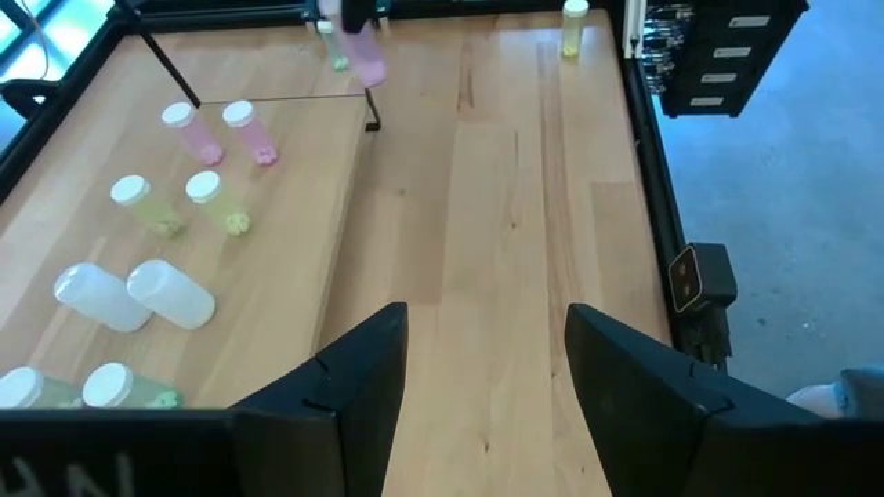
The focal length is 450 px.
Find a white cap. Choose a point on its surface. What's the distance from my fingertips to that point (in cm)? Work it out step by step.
Where the fingertips would meet: pixel (487, 330), depth ~ 11.0 cm
White cap: pixel (108, 381), depth ~ 27.3 cm
Ahead = object depth - fingertip depth = 27.3 - 11.0 = 16.3 cm
Right of the fingertips ~ -21.9 cm
Down from the fingertips ~ 6.1 cm
Straight-line distance = sqrt(ahead**2 + right**2 + down**2) = sqrt(16.3**2 + (-21.9)**2 + 6.1**2) = 28.0 cm
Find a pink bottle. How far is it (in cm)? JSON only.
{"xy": [183, 119], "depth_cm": 39.9}
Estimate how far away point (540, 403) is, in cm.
34.3
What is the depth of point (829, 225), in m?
1.300
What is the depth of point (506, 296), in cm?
39.2
